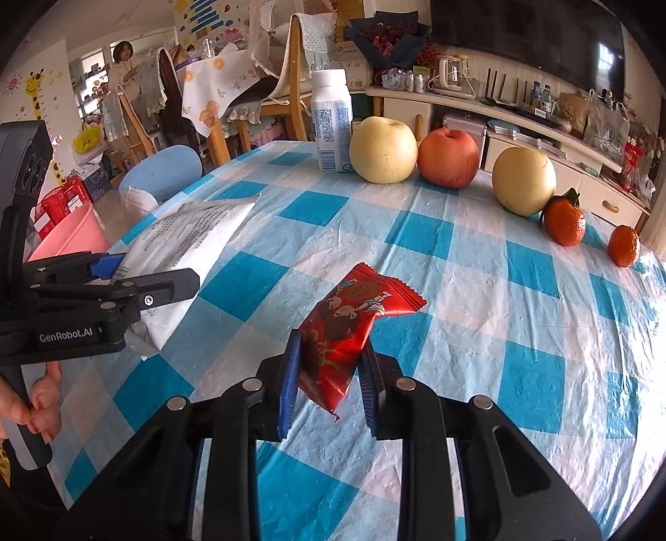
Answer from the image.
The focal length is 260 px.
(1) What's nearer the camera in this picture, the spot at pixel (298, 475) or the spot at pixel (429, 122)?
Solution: The spot at pixel (298, 475) is nearer.
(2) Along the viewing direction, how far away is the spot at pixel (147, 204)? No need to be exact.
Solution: Its depth is about 0.32 m.
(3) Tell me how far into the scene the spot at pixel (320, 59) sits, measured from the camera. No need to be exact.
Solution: Approximately 0.97 m.
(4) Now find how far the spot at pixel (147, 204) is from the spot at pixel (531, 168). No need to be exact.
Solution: Looks like 0.51 m.
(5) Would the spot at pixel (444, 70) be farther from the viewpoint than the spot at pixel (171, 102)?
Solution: no
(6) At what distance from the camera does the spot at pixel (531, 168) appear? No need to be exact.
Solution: It's roughly 0.18 m from the lens.
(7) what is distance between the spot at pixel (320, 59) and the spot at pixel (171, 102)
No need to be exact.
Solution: My estimate is 0.84 m.
